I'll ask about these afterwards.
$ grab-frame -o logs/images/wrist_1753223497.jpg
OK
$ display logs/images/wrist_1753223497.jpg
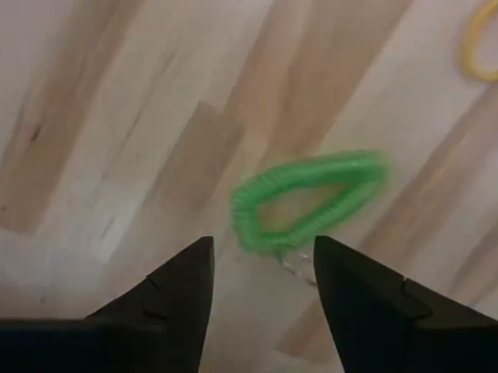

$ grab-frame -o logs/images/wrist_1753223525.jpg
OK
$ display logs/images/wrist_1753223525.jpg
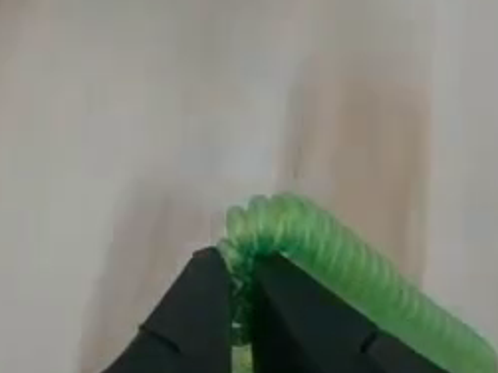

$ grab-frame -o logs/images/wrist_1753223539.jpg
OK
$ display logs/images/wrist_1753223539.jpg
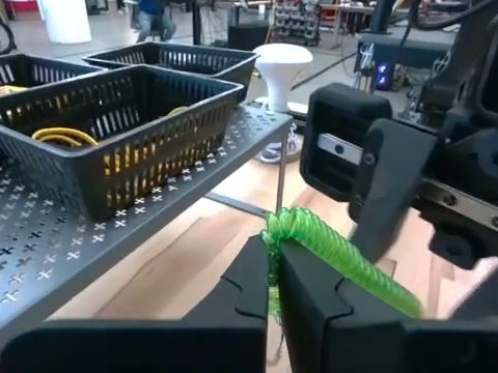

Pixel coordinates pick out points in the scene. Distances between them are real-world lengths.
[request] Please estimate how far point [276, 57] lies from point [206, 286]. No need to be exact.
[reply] ~0.34 meters
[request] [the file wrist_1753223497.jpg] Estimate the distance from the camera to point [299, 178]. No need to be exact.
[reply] ~0.11 meters
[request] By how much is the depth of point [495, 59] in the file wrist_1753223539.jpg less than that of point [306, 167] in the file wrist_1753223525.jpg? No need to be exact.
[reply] 0.05 meters
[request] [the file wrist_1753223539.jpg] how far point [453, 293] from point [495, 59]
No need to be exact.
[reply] ~0.28 meters
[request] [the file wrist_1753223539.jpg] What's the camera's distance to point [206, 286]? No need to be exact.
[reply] ~0.33 meters
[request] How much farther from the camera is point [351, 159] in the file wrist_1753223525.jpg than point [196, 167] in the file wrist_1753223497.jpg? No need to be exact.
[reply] 0.08 meters
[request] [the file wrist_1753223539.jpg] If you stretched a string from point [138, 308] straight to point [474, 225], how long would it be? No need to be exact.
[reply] ~0.27 meters
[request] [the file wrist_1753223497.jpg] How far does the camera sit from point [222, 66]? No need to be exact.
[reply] ~0.10 meters
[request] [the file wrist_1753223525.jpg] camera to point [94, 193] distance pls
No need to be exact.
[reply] ~0.17 meters
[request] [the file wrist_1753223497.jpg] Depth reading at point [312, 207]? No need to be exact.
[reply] ~0.12 meters
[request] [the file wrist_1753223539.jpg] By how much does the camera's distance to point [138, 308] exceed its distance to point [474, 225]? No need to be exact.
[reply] ~0.15 meters
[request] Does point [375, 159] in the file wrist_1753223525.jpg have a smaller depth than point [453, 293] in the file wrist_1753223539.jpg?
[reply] yes
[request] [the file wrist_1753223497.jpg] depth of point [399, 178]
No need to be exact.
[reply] ~0.13 meters
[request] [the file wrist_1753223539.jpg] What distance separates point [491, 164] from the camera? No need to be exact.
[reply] ~0.14 meters
